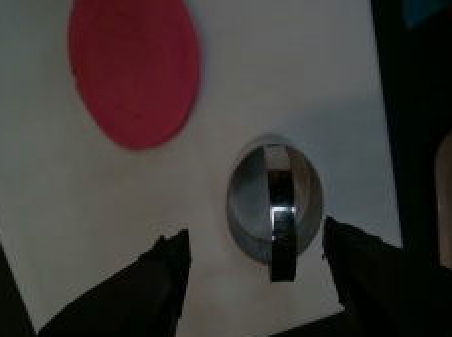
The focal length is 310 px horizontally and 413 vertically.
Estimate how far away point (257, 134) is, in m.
0.203
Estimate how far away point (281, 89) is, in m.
0.198
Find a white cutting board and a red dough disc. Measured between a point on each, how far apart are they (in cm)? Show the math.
White cutting board: pixel (245, 12), depth ≈ 18.8 cm
Red dough disc: pixel (133, 56), depth ≈ 18.7 cm
Gap across the image ≈ 7.1 cm
Depth gap = 18.8 - 18.7 = 0.1 cm
Distance = √(gap across the image² + depth gap²) = √(7.1² + 0.1²) = 7.1 cm
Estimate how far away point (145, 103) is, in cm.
19.2
